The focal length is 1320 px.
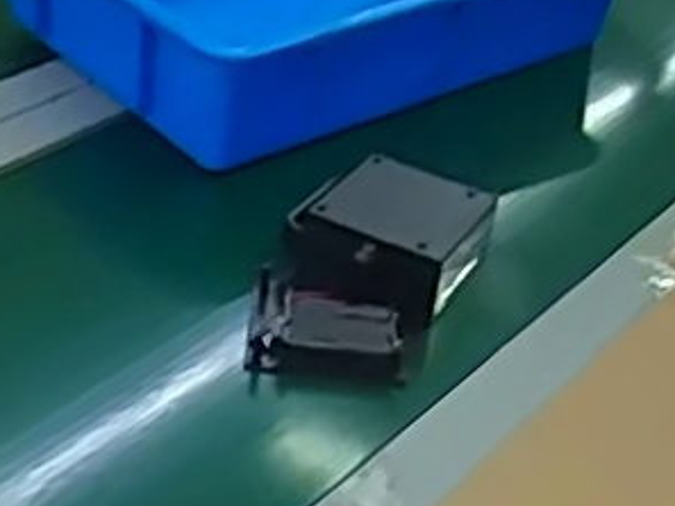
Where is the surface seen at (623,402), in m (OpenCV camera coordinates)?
(0.190, 0.100, 0.901)

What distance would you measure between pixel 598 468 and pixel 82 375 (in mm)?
375

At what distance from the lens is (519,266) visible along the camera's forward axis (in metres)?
0.754

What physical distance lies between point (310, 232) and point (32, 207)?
0.802 feet

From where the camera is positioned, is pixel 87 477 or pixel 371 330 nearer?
pixel 371 330

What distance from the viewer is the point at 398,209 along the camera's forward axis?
2.342 ft

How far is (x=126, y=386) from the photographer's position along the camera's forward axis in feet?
2.953

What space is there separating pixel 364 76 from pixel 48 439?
0.339m

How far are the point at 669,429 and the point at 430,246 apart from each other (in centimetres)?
28.6

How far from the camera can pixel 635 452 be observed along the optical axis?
36.50 inches

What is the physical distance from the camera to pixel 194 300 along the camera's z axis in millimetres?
874

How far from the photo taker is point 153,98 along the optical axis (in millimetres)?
813

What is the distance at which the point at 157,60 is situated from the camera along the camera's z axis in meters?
0.792

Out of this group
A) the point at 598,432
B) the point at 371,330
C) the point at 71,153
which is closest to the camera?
the point at 371,330

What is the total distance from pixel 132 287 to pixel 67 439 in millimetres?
130

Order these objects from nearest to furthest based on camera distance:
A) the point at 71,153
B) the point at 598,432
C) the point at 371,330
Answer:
the point at 371,330 → the point at 71,153 → the point at 598,432

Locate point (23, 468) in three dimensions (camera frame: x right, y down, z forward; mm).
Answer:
(-223, 154, 932)

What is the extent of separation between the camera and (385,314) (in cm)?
68.2

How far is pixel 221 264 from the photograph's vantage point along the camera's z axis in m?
0.885

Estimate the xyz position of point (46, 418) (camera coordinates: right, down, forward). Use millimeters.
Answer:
(-204, 116, 919)

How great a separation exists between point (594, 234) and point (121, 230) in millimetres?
303

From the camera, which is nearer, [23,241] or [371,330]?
[371,330]

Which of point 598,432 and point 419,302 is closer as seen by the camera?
point 419,302
